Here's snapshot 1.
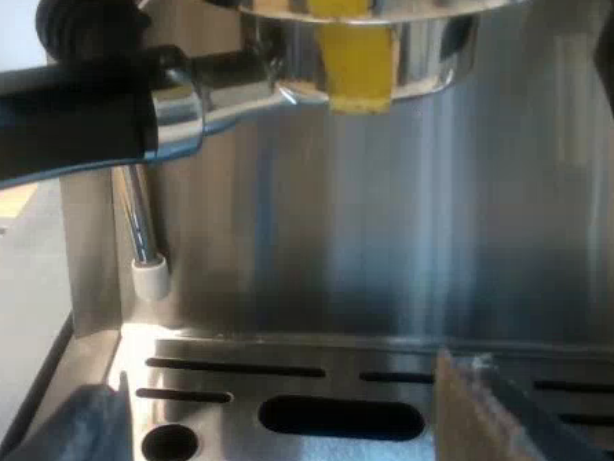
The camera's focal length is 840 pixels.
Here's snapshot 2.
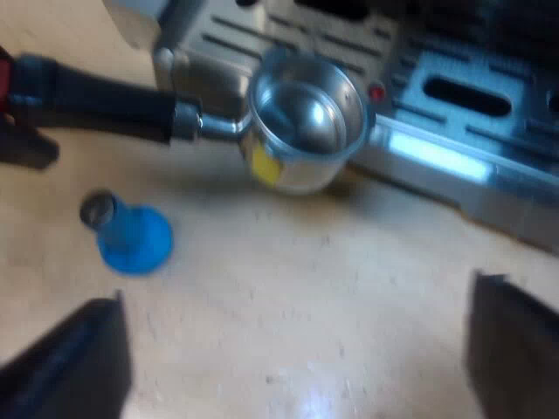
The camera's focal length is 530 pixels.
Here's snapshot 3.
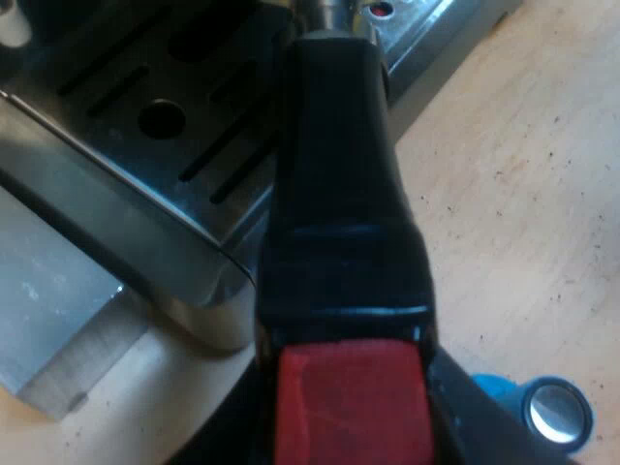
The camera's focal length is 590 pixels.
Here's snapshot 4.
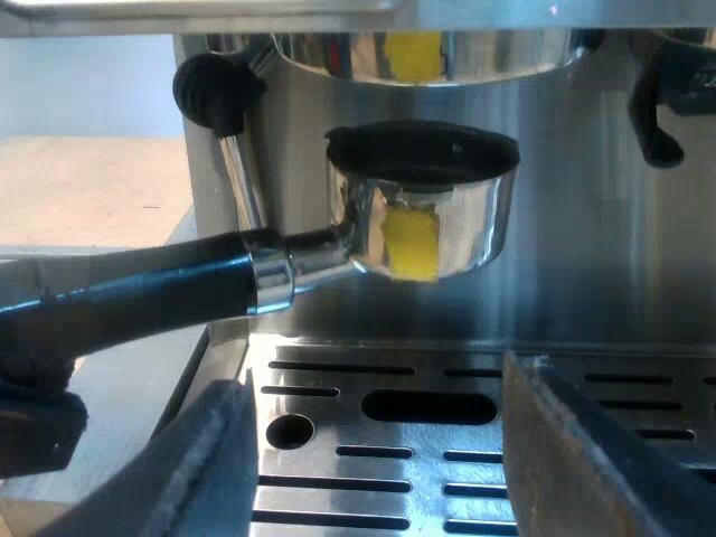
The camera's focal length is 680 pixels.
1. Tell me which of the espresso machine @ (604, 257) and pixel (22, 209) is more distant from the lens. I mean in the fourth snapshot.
pixel (22, 209)
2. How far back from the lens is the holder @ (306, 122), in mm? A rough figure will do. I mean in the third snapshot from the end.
308 millimetres
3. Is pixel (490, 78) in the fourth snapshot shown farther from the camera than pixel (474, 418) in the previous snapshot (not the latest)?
yes
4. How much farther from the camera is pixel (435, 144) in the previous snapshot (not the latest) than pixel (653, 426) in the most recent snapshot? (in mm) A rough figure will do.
45 millimetres
